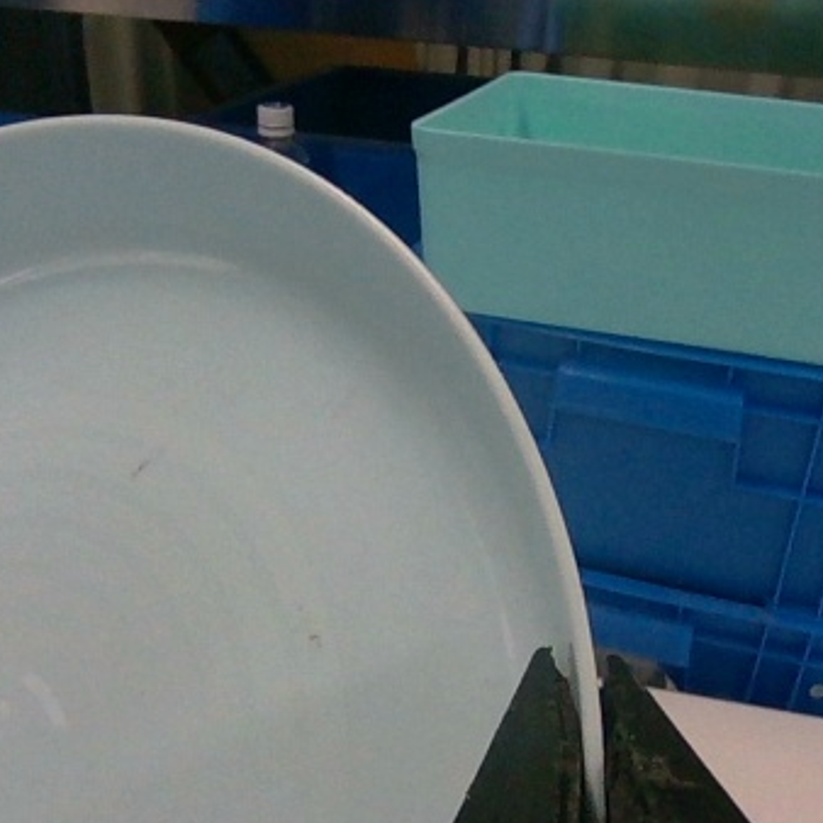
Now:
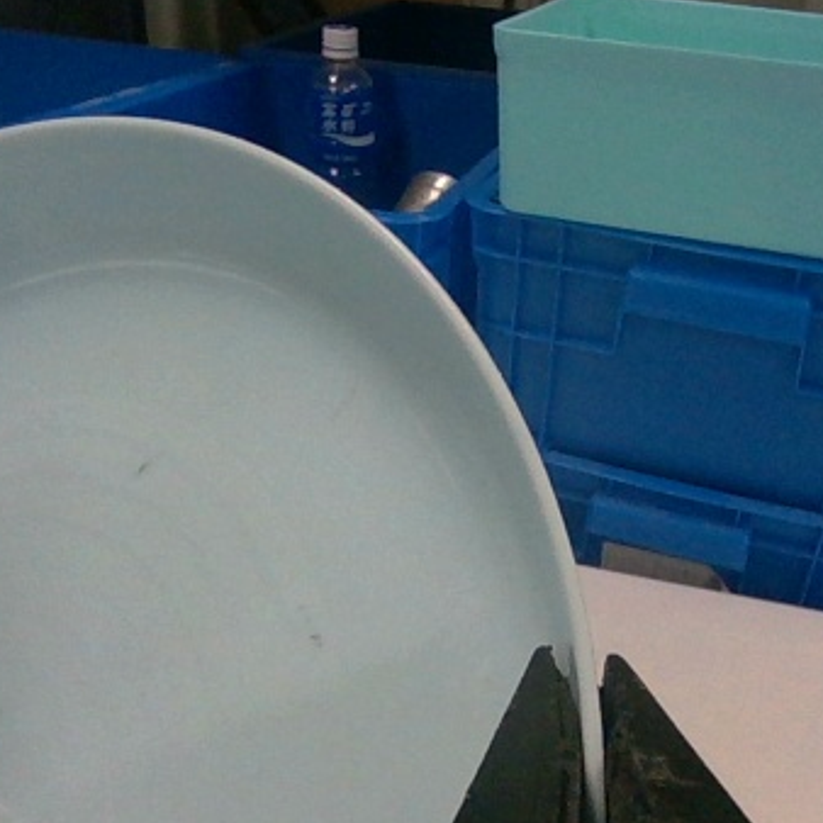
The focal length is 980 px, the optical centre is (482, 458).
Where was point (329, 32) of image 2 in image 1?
[264, 112]
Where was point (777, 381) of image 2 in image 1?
[715, 476]
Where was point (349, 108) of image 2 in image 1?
hidden
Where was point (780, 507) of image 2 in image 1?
[723, 602]
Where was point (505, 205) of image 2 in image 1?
hidden
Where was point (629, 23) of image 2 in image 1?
[562, 107]
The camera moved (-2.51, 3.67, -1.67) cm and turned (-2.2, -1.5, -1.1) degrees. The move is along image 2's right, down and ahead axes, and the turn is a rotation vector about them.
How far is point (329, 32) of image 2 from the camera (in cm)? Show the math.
Match in image 1: (264, 112)
Lens distortion: small
With the camera's turn undone = (264, 112) rotated by (2.2, 1.5, 1.1) degrees = (295, 67)
Parallax in y = 67 − 32 = 35 px
Pixels from centre = 67 − 458 = -391 px
Depth = (focal length × move down − pixels from centre × move ahead) ÷ parallax = (980 × 3.67 − (-391) × (-1.67)) ÷ 35 = (3596.6 − 652.97) ÷ 35 = 2943.63 ÷ 35 = 84.1 cm
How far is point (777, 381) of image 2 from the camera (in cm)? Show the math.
Match in image 1: (715, 476)
Lens distortion: small
With the camera's turn undone = (715, 476) rotated by (2.2, 1.5, 1.1) degrees = (742, 443)
Parallax in y = 443 − 381 = 62 px
Pixels from centre = 443 − 458 = -15 px
Depth = (focal length × move down − pixels from centre × move ahead) ÷ parallax = (980 × 3.67 − (-15) × (-1.67)) ÷ 62 = (3596.6 − 25.05) ÷ 62 = 3571.55 ÷ 62 = 57.6 cm
